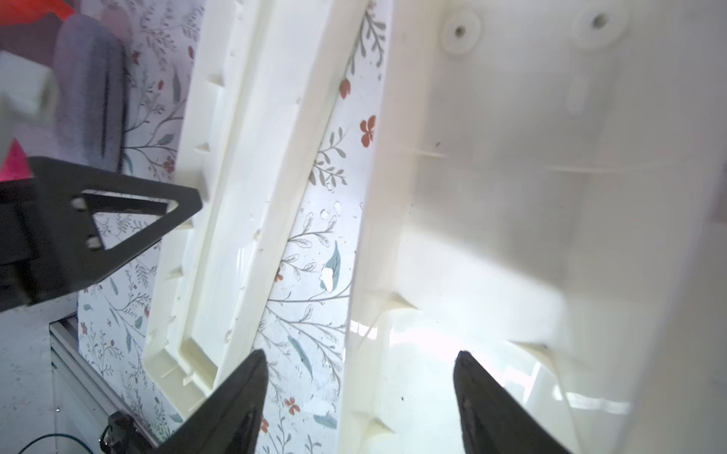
Question: How much more distant than the spot at pixel 439,143 is the spot at pixel 337,195? No need to be exact.
Answer: 31 mm

Question: The spot at pixel 659,181 closer than 200 mm to the lens? Yes or no?
Answer: Yes

Question: Depth reading at the spot at pixel 120,101? No need to be exact.
Answer: 257 mm

Question: between the spot at pixel 368,117 and the spot at pixel 469,371 which is further from camera
Answer: The spot at pixel 368,117

